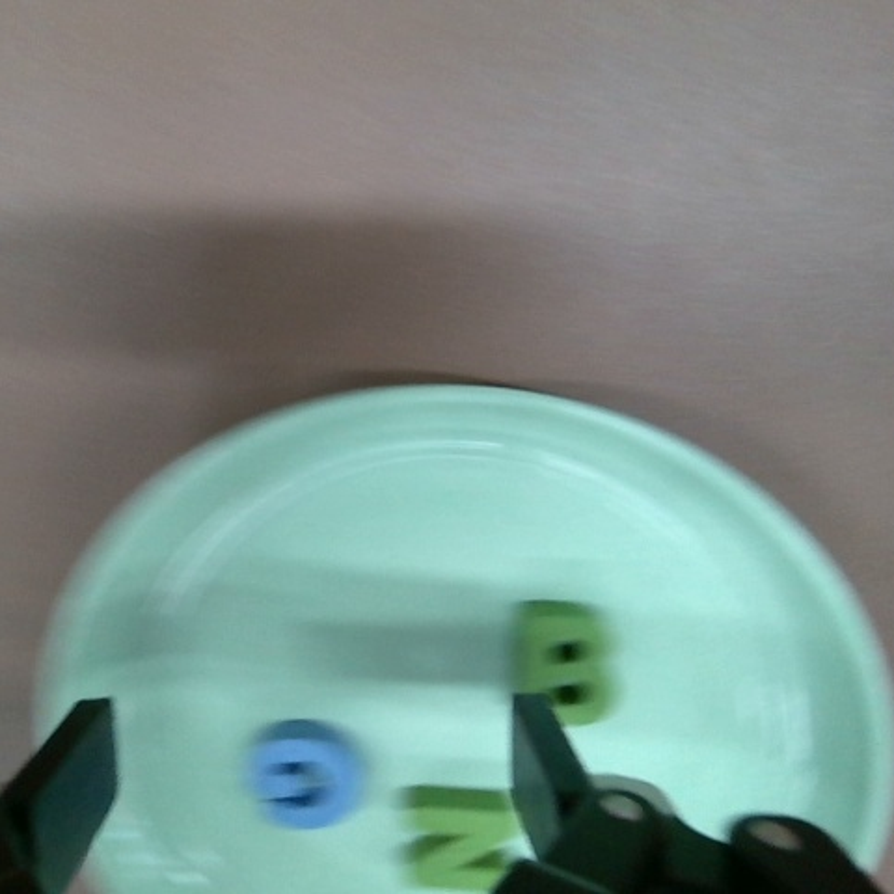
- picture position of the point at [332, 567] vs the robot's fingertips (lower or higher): higher
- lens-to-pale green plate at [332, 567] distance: 0.18 m
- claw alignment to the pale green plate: right 0.00 m, then up 0.03 m
